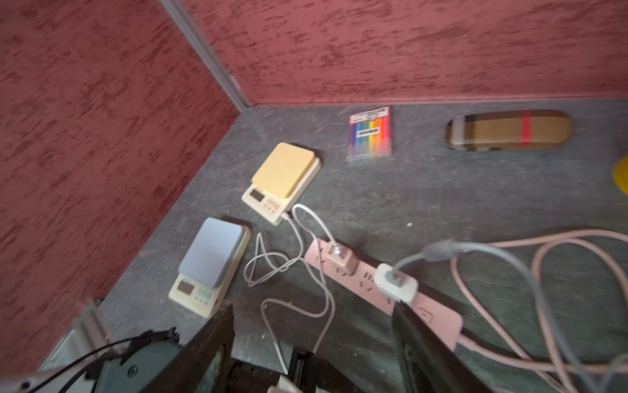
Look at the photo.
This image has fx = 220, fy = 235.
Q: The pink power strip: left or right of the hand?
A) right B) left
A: A) right
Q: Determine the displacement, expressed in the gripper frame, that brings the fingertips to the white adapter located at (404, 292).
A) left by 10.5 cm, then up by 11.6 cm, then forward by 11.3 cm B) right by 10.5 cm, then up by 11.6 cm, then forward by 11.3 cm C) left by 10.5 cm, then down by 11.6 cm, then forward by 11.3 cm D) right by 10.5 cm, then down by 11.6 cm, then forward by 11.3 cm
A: D) right by 10.5 cm, then down by 11.6 cm, then forward by 11.3 cm
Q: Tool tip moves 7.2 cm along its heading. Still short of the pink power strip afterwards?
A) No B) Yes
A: B) Yes
